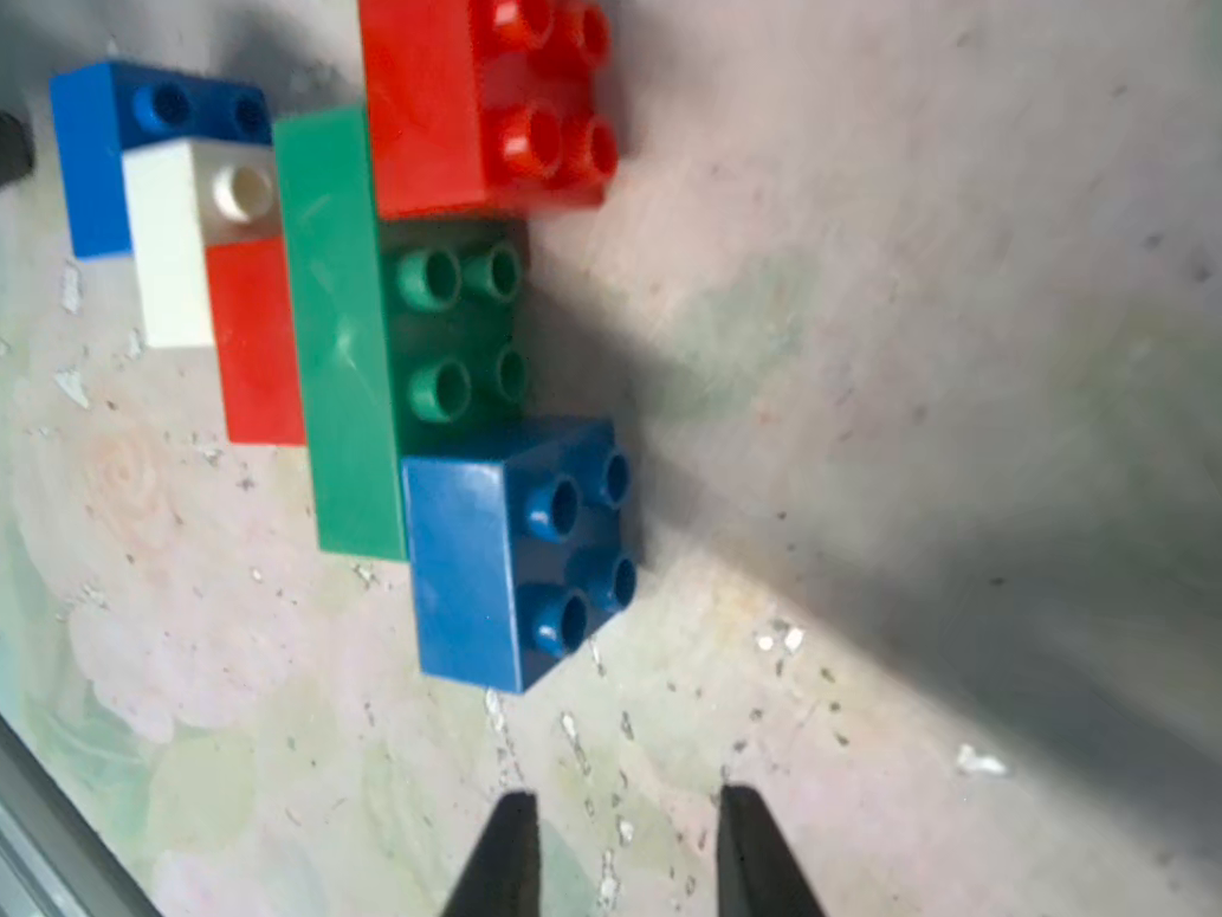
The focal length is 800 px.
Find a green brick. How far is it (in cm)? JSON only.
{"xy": [412, 373], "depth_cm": 12.0}
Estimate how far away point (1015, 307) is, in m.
0.107
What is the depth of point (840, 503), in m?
0.121
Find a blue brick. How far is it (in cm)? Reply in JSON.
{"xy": [522, 574], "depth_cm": 11.3}
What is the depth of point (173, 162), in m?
0.135
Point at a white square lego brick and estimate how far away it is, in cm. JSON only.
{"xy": [199, 185], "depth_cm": 13.5}
